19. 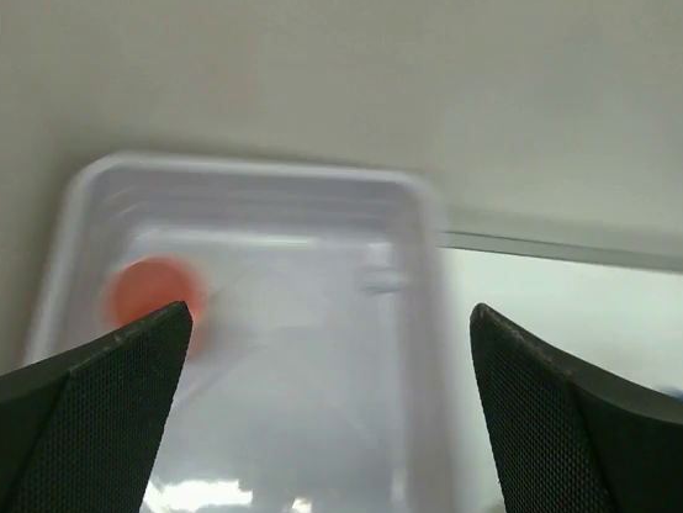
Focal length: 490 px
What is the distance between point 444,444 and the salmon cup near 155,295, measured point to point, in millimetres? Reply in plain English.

308 millimetres or so.

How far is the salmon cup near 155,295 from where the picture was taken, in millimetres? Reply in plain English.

Maybe 467 millimetres.

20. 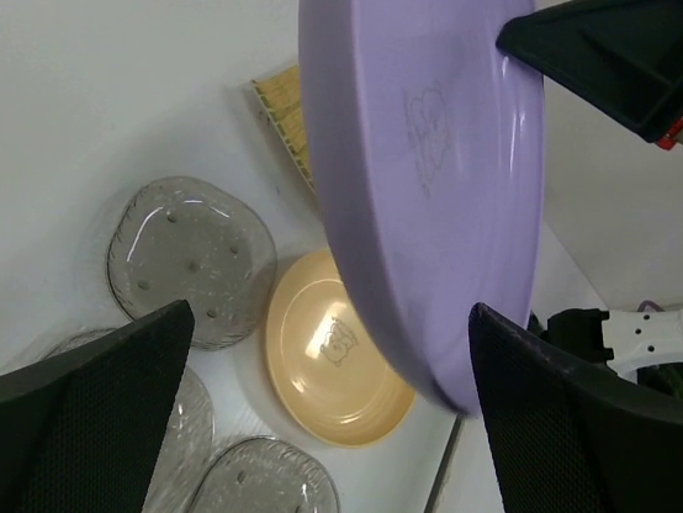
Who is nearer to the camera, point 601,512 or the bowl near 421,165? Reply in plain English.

That would be point 601,512.

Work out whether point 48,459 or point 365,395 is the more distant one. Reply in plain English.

point 365,395

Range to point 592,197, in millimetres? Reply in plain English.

It's about 774 millimetres away.

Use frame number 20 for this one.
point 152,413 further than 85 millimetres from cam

Yes

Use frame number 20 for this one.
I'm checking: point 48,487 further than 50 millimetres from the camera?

Yes

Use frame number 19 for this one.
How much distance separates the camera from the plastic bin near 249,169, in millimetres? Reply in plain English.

Estimated at 534 millimetres.

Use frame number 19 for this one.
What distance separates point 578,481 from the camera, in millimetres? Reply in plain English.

Approximately 78 millimetres.

